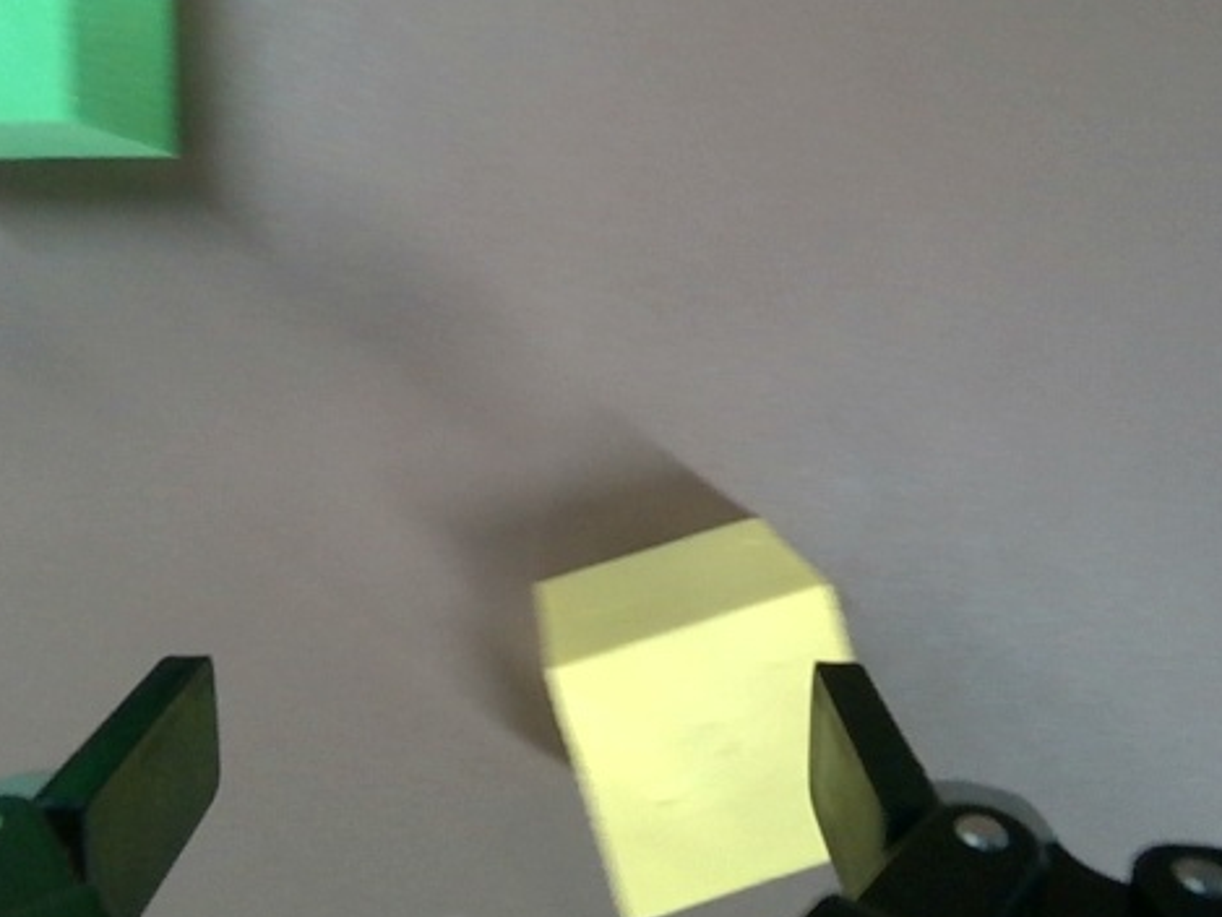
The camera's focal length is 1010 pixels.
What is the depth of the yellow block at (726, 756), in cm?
23.1
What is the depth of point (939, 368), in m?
0.275
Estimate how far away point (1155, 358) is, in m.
0.279
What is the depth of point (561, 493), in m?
0.270
